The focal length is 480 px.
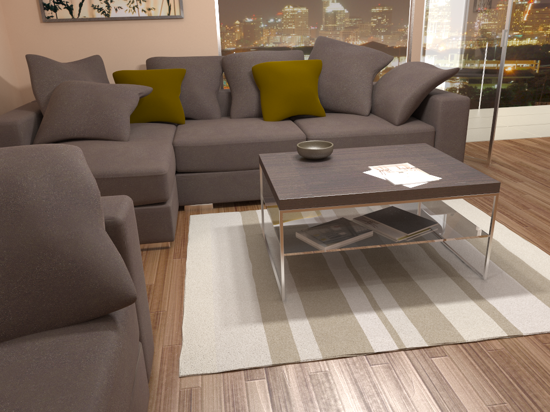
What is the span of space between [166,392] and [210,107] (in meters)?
2.84

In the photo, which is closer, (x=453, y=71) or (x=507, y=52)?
(x=453, y=71)

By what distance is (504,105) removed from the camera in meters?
8.80

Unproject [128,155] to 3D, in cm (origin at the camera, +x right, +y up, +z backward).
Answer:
(-93, 32, -302)

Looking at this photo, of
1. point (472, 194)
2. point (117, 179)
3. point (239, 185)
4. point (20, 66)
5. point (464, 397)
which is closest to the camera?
point (464, 397)

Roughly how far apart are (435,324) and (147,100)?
115 inches

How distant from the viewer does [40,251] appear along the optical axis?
51.1 inches

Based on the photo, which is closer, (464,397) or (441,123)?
(464,397)

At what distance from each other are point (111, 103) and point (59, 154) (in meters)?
2.02

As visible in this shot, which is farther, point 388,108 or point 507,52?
point 507,52

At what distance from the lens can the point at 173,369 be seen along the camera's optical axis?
6.47 ft

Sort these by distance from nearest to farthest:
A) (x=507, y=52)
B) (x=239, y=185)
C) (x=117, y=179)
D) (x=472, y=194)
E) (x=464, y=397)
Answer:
(x=464, y=397), (x=472, y=194), (x=117, y=179), (x=239, y=185), (x=507, y=52)

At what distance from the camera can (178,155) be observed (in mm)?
3479

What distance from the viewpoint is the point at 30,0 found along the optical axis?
4.26 metres

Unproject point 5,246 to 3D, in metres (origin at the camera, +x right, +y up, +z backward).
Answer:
(-0.72, -0.11, -1.26)

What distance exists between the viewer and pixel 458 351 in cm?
202

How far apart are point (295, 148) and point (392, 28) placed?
2142 millimetres

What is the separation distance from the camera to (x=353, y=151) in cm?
301

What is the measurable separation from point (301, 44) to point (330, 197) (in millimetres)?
2979

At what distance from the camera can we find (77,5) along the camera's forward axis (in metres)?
4.32

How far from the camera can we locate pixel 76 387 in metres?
1.10

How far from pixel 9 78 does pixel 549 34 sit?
8.36 meters

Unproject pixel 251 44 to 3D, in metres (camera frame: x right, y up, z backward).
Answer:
(-0.24, 1.60, -4.70)
